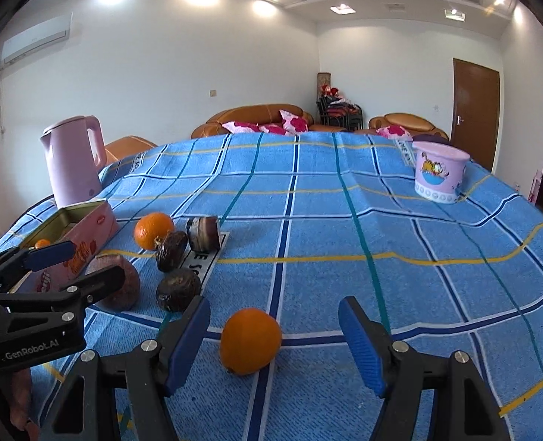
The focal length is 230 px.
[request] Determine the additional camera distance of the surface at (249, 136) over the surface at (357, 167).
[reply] 7.1 cm
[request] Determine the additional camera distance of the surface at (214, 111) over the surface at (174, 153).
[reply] 211.0 cm
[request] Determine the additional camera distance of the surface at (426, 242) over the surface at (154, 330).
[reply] 6.9 cm
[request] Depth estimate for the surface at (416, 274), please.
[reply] 16.6 cm
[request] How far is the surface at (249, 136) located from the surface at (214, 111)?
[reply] 252.6 cm
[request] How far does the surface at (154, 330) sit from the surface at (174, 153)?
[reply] 43.6 cm
